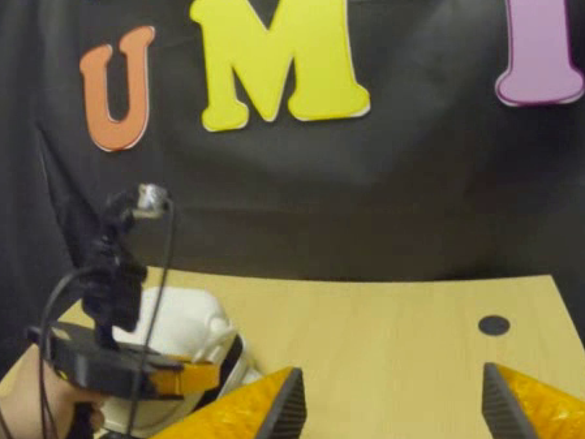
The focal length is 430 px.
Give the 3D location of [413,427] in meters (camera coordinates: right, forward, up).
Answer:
(0.147, 0.491, -0.316)

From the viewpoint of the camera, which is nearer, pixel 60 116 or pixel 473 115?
pixel 473 115

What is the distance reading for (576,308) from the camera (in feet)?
2.303

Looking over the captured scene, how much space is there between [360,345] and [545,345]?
0.304 metres

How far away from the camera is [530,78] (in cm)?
55.9

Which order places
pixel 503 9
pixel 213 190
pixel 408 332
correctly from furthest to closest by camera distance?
1. pixel 213 190
2. pixel 408 332
3. pixel 503 9

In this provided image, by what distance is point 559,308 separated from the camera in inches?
24.57

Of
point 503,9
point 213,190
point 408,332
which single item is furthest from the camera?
point 213,190

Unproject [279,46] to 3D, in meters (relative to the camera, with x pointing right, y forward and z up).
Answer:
(-0.034, 0.697, 0.342)

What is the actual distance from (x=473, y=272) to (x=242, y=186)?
0.482 meters

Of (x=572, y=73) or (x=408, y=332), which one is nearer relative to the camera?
(x=572, y=73)

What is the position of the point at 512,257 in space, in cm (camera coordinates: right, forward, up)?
(39.9, 70.5, -7.8)

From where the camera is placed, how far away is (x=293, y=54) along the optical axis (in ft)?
2.276

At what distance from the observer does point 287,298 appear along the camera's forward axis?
85.5 cm

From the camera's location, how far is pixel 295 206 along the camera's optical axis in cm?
81.4

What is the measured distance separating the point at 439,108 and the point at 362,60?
155 millimetres

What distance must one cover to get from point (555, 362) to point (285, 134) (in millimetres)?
626

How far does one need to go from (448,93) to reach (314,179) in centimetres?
28.9

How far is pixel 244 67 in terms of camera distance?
739 millimetres

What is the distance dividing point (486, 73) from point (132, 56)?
2.388 ft

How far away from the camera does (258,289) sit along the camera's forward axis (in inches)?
35.84

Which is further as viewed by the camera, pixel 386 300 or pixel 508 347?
pixel 386 300

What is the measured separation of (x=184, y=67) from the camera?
0.808 m
